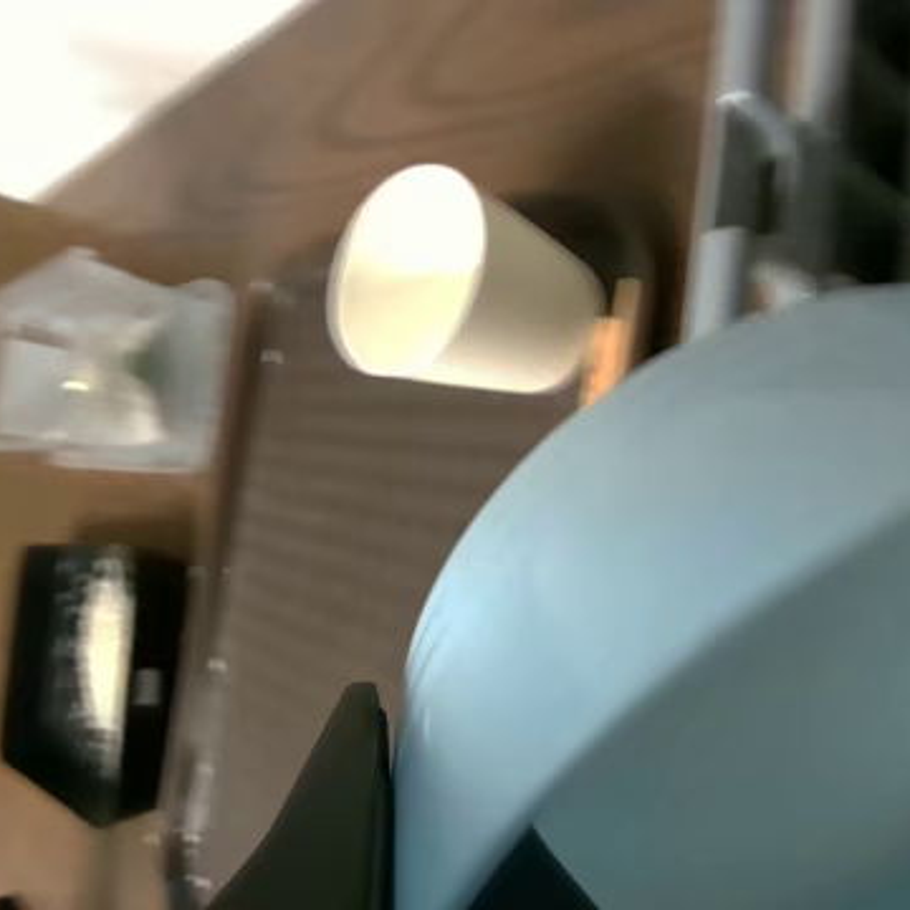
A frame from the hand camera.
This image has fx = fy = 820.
Do you know how wide the white cup at (468, 302) is? (in centimeters) It measures about 6.4 centimetres.
In this picture, how far from the camera is the white cup at (468, 302)? (in centimeters) It's about 26.1 centimetres away.
How long is the white cup at (468, 302) from one end to the other? (in centimeters) Probably 10.2 centimetres.
